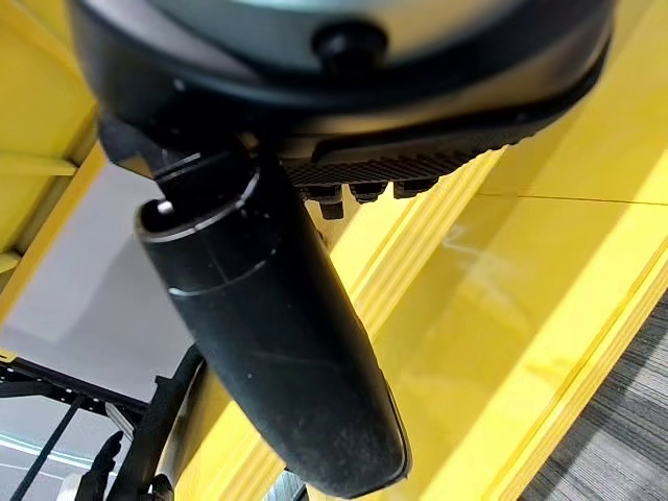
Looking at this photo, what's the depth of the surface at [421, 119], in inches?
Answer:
2 in
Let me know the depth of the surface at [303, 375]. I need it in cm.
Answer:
6 cm
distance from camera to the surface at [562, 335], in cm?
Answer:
43 cm
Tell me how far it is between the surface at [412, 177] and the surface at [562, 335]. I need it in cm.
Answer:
47 cm
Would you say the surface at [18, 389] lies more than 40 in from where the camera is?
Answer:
no
